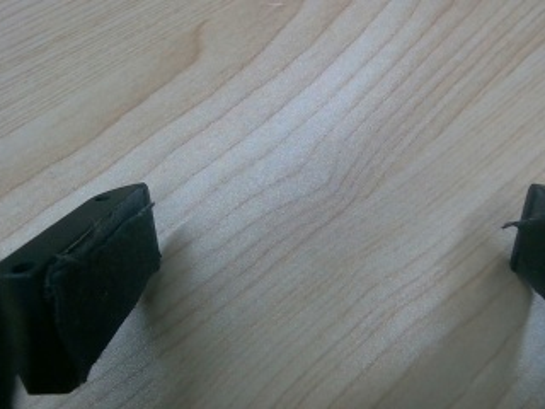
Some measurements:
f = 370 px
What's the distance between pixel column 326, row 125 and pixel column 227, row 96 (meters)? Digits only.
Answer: 0.033
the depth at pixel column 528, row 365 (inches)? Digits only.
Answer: 3.2
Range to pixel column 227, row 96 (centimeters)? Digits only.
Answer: 12.0
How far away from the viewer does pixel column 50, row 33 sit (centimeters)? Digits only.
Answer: 13.7
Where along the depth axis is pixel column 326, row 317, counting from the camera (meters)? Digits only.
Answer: 0.090
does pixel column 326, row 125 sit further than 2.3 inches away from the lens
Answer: Yes.
